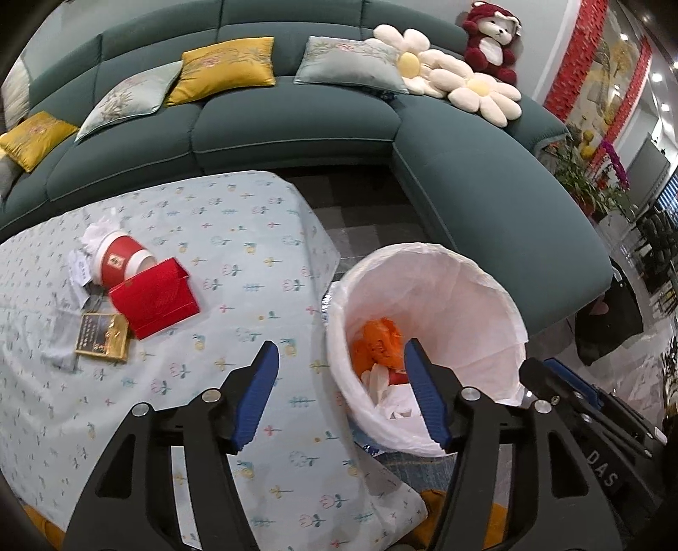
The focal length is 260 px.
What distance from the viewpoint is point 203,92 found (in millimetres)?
674

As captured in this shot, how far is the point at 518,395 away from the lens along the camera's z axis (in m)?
0.22

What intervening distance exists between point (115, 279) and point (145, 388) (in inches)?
5.53

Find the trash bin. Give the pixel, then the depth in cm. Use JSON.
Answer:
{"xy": [428, 263], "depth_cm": 33.8}

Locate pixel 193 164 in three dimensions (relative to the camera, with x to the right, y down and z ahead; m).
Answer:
(-0.475, -0.362, 0.695)

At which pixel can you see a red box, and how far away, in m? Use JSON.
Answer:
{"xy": [155, 299], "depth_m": 0.221}

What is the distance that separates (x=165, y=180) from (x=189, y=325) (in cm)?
72.0

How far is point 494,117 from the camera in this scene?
0.91 m

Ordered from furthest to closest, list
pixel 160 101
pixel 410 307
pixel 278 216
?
pixel 160 101 > pixel 410 307 > pixel 278 216

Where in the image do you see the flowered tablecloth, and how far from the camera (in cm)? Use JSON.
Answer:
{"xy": [237, 237], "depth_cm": 32.3}

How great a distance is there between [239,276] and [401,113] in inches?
33.87

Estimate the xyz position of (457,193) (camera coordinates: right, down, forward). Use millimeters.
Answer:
(292, -203, 578)

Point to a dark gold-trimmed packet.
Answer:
[101, 336]

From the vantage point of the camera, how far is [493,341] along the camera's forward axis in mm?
312

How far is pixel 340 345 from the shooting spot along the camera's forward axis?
8.95 inches

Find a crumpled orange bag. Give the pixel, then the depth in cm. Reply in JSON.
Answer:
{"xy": [376, 343], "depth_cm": 40.6}

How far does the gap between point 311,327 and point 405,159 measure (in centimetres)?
67.9

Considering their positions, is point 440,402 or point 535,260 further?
point 535,260

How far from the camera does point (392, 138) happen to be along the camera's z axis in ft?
2.64

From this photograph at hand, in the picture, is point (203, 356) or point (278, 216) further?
point (278, 216)

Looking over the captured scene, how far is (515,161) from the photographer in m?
0.71

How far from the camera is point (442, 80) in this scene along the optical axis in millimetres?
937

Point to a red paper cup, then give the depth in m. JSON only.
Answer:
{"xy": [120, 258], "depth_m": 0.233}
